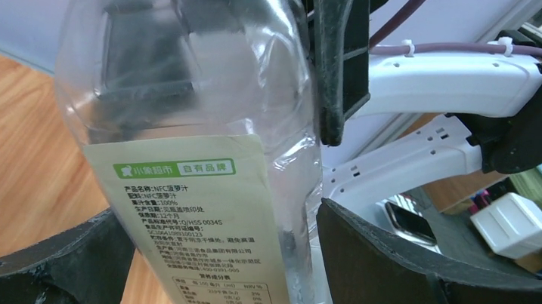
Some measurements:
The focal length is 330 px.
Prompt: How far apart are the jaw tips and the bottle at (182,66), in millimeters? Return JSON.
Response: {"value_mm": 77}

